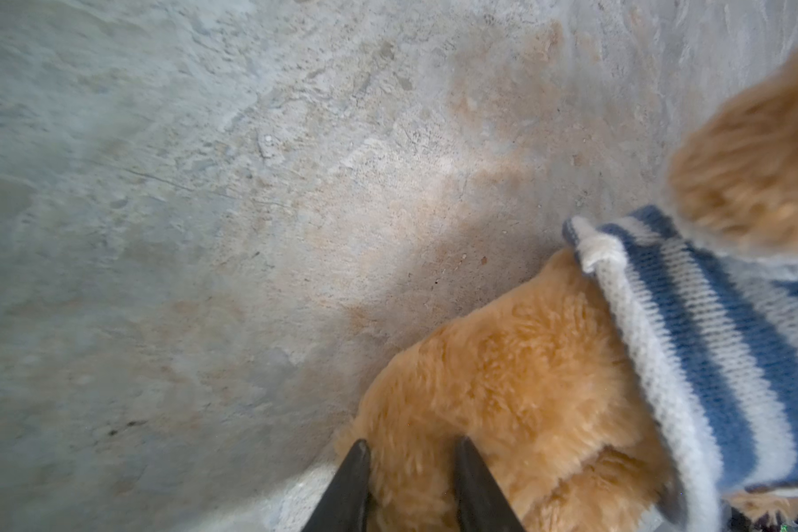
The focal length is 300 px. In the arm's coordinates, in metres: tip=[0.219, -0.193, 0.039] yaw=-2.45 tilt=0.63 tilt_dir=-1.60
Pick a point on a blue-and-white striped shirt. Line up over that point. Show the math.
Blue-and-white striped shirt: at (714, 345)
Where the gripper would land: (408, 455)
Offset right in the picture ≈ 0.068 m
Offset up in the picture ≈ 0.036 m
Picture right, in the arm's axes = (cos(yaw), sin(yaw)) = (cos(-2.45), sin(-2.45)) = (-0.770, -0.638)
Picture up, in the arm's axes = (-sin(yaw), cos(yaw)) = (0.638, -0.770)
Move = offset right × picture right + offset up × picture up = 0.068 × (-0.770, -0.638) + 0.036 × (0.638, -0.770) = (-0.029, -0.071) m
Goal = tip + move = (0.219, -0.193) + (-0.029, -0.071) = (0.190, -0.264) m
Length of the move = √((-0.029)² + (-0.071)²) = 0.077 m
Lined up before the move (within 0.02 m)? 0.077 ≥ 0.02, so no
